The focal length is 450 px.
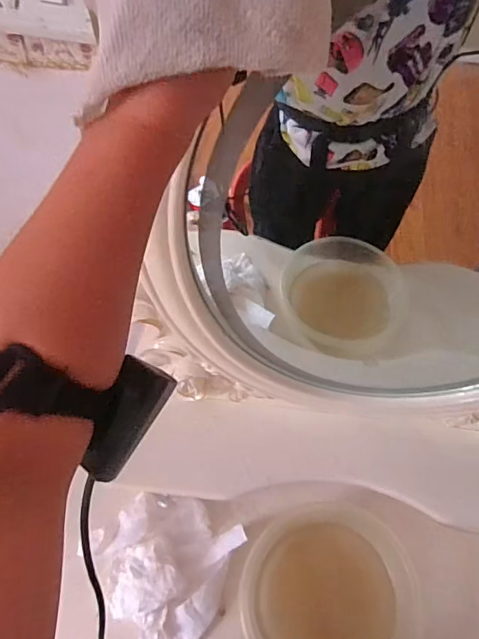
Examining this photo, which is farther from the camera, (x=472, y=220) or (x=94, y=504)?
(x=472, y=220)

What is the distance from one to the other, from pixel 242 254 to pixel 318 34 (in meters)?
0.774

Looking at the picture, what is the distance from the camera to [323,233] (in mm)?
1047

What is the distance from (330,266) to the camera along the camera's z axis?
3.051 feet

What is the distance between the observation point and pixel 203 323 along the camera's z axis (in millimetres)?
511

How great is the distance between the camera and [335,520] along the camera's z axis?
719mm

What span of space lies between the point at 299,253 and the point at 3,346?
2.553 ft

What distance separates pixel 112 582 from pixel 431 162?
1.957m

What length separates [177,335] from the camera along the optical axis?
1.772ft

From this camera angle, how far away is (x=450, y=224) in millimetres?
1929

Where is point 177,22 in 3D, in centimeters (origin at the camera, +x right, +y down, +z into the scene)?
(-2.6, -12.5, 20.2)

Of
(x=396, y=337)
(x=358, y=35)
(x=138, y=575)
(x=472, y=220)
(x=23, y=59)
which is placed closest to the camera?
(x=23, y=59)

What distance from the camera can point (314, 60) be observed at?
0.753 feet

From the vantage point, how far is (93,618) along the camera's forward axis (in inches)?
26.56

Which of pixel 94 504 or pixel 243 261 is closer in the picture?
pixel 94 504

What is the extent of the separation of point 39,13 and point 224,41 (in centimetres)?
21.1

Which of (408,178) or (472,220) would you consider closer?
(408,178)

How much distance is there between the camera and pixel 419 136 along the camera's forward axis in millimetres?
793

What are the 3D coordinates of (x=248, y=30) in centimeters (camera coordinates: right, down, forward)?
(0.5, -12.7, 20.8)

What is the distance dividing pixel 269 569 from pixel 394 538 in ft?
0.682

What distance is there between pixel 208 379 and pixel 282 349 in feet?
0.662

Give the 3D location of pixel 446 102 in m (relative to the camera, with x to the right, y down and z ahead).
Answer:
(0.924, -0.962, 2.012)

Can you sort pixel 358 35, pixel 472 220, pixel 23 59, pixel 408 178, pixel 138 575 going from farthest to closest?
pixel 472 220 > pixel 408 178 > pixel 138 575 > pixel 358 35 > pixel 23 59
